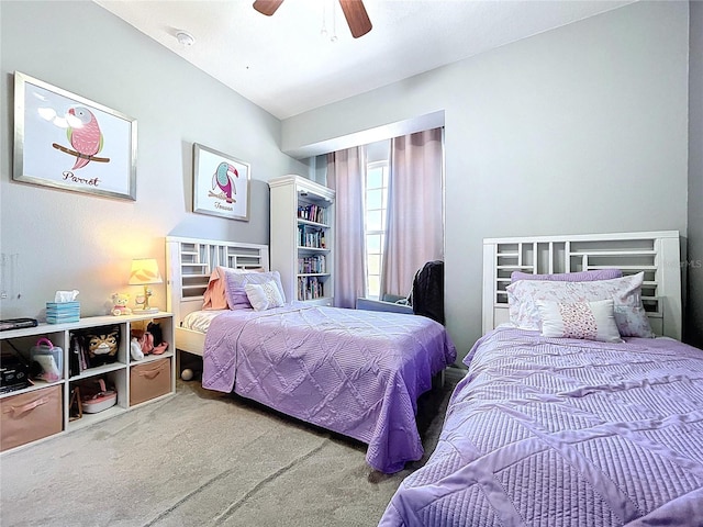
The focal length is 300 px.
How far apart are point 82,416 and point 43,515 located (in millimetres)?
875

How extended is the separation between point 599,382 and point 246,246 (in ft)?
10.1

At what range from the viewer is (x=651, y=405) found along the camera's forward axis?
0.86 meters

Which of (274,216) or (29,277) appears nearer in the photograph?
(29,277)

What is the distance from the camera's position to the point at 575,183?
2283mm

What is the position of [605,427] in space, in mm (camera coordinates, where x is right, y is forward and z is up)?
(606, 719, -391)

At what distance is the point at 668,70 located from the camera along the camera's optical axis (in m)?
2.02

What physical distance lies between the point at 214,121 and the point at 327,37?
1383 millimetres

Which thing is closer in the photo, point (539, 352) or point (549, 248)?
point (539, 352)

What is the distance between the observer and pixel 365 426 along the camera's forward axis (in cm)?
159

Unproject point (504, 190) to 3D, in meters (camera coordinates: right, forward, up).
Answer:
(1.28, 2.53, 0.61)

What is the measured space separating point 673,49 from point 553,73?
0.67 meters

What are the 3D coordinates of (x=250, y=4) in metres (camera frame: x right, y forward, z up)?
(-0.72, 2.16, 1.85)

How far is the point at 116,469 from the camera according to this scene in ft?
4.78

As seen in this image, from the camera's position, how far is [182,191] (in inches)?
109

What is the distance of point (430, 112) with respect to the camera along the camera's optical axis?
284 cm

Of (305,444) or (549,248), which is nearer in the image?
(305,444)

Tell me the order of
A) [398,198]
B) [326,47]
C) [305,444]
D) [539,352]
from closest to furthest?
[539,352], [305,444], [326,47], [398,198]

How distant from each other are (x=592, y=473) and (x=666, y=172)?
242 cm

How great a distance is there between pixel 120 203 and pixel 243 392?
5.66 ft

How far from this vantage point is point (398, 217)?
3586 millimetres

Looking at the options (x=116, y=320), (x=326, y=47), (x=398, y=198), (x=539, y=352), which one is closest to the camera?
(x=539, y=352)

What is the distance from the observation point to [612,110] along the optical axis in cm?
217
